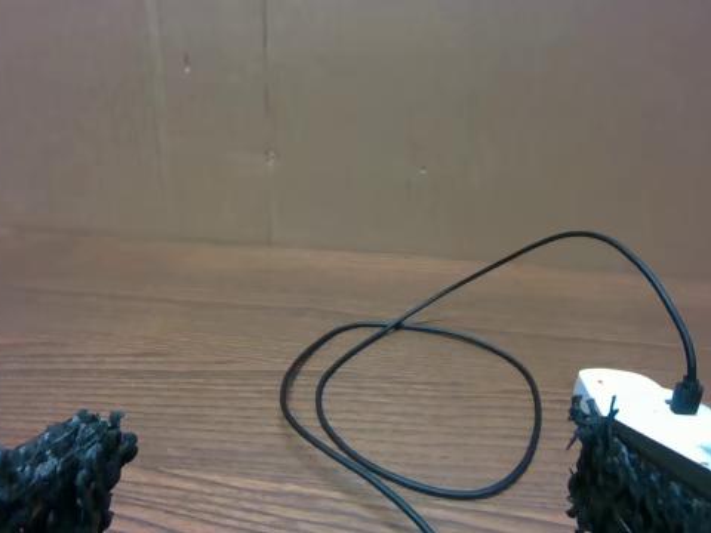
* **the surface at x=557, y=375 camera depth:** 16.2 inches.
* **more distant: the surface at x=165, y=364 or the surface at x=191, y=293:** The surface at x=191, y=293.
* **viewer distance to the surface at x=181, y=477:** 12.2 inches.
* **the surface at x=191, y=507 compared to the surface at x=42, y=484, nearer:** The surface at x=42, y=484.
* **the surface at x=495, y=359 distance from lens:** 16.9 inches.
